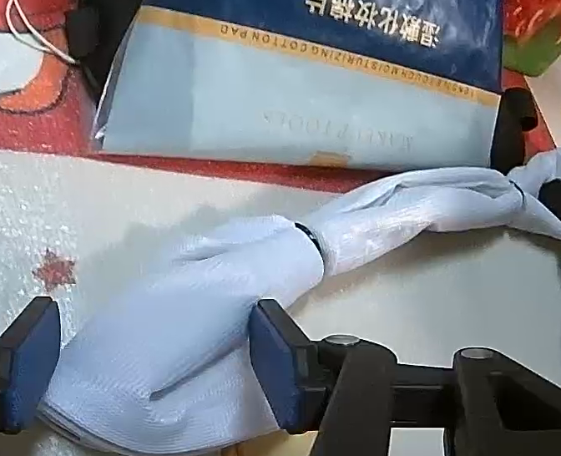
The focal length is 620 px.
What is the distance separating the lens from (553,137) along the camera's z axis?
31.9 centimetres

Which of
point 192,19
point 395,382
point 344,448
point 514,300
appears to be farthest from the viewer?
point 514,300

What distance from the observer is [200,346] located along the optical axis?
14.7 centimetres

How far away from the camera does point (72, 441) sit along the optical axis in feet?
0.45

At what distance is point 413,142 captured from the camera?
228 mm

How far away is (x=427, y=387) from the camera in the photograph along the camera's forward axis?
9.8 cm

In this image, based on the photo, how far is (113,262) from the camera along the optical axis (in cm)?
17.5

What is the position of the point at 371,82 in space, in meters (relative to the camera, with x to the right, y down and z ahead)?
(0.032, -0.049, 0.209)

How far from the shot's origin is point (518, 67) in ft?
1.07

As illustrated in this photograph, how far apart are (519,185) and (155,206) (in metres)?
0.16

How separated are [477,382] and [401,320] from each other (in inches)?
4.78

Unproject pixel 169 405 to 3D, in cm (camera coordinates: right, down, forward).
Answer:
(-2.5, 4.3, 14.3)

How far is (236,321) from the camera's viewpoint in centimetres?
15.3

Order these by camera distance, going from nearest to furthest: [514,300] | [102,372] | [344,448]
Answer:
[344,448]
[102,372]
[514,300]

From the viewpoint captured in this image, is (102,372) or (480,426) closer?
(480,426)

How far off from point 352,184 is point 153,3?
0.328ft

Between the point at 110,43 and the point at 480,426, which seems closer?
the point at 480,426

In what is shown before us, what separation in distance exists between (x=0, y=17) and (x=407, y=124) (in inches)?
6.12

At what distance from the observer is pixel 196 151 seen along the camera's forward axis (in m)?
0.20

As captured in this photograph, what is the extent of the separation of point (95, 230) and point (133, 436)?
2.61 inches

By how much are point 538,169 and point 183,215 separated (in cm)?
16.0

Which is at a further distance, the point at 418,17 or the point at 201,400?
the point at 418,17

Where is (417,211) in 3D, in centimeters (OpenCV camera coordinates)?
(4.7, -0.5, 20.9)
